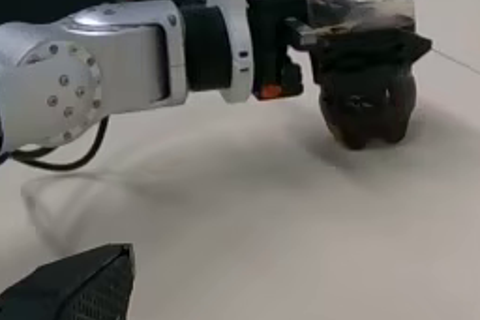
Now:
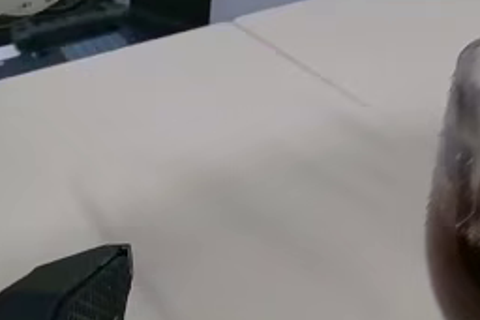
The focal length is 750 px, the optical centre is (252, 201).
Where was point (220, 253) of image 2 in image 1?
[348, 205]
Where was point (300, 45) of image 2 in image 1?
hidden
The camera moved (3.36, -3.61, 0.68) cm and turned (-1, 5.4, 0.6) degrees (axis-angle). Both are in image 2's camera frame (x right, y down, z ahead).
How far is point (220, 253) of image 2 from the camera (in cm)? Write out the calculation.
In image 1: (348, 205)
Lens distortion: small
With the camera's turn undone = (348, 205) rotated by (1, -5.4, -0.6) degrees = (277, 191)
Disparity in y = 191 - 253 = -62 px
Pixels from centre = 191 - 201 = -10 px
Depth = (focal length * move down - pixels from centre * move ahead) / disparity = (750 * (-3.61) - (-10) * 0.68) / (-62) = (-2707.5 - (-6.8)) / (-62) = -2700.7 / (-62) = 43.6 cm
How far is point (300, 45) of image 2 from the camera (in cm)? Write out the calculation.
In image 1: hidden, so can't triangulate
Estimated depth ~ 73.1 cm
